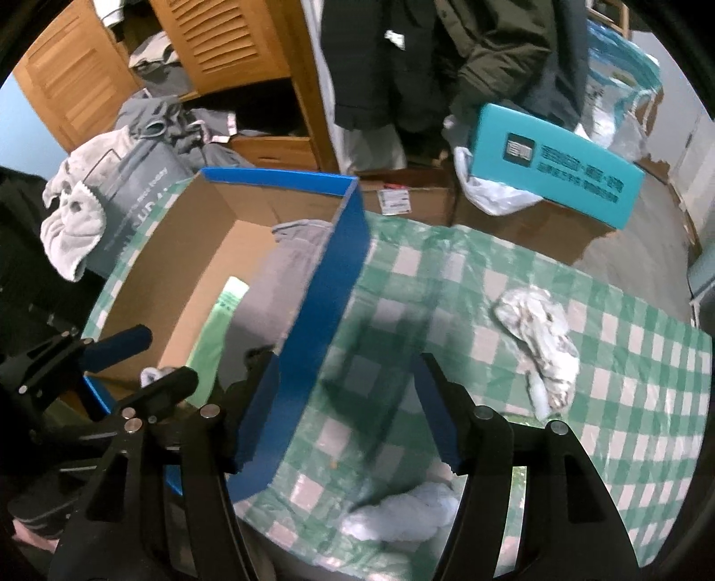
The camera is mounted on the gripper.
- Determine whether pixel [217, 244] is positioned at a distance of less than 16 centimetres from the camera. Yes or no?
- No.
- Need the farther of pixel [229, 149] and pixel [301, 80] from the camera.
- Pixel [229, 149] is more distant.
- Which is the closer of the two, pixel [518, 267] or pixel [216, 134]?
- I'd say pixel [518, 267].
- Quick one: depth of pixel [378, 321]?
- Roughly 28.6 centimetres.
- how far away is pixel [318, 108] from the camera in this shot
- Looks like 64.3 centimetres.
